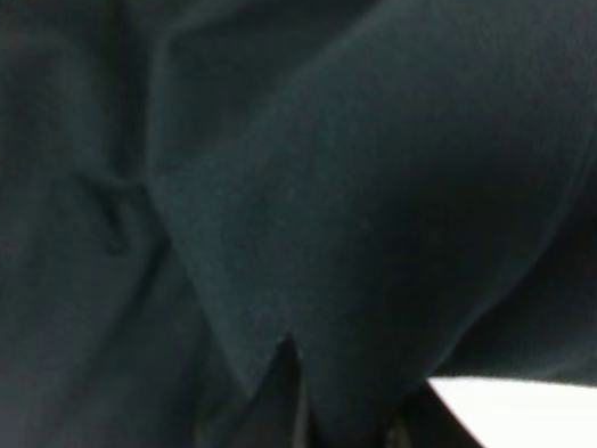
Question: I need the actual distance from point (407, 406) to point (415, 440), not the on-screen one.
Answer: Estimated: 8 mm.

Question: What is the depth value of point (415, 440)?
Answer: Depth: 88 mm.

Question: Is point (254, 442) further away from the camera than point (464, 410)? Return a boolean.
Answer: False

